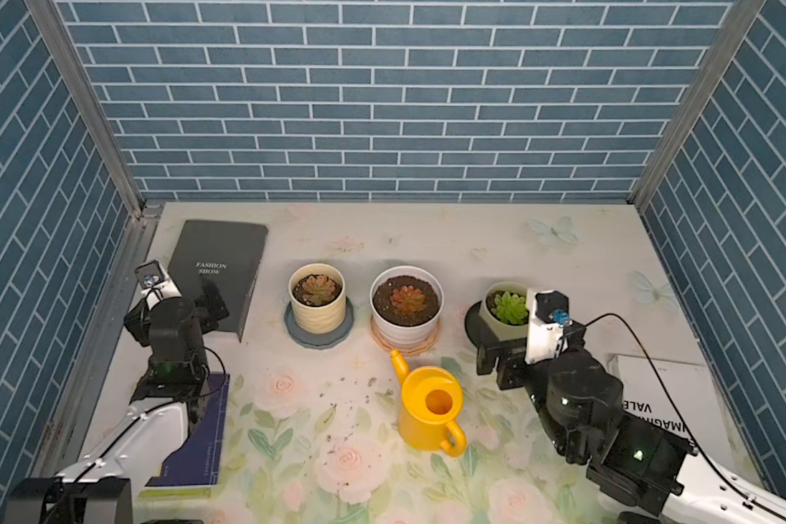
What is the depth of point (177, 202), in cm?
126.0
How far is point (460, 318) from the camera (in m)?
1.032
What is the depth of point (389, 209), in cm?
123.0
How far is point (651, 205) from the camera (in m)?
1.243
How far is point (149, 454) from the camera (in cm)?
53.8
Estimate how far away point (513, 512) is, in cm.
81.5
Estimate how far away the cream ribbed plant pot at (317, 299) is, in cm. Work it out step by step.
Edges: (291, 299), (343, 299)
Real size ≈ 9.8 cm
Size in the image = 343 - 291 = 52 px
Focal length ≈ 530 px
Distance from the camera = focal length · real size / size in the image = 530 · 9.8 / 52 = 99.9 cm
